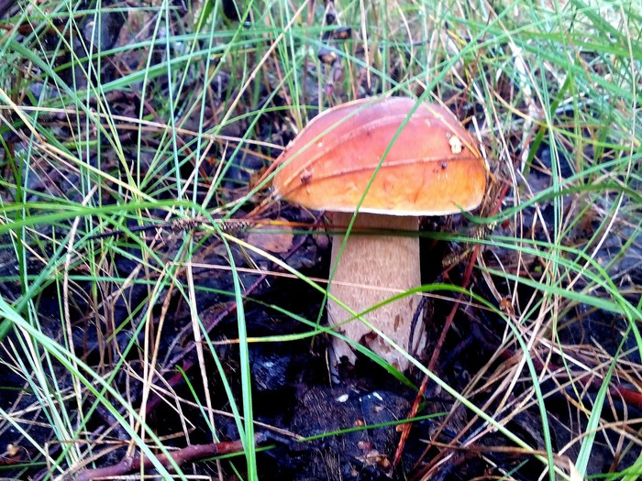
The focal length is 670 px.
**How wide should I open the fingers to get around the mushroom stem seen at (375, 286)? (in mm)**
42 mm

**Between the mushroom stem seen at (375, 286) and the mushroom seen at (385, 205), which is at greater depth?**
The mushroom stem

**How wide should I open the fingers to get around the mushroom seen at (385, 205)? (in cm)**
8.1 cm

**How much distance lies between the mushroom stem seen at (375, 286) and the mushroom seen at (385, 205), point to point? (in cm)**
5.3 cm

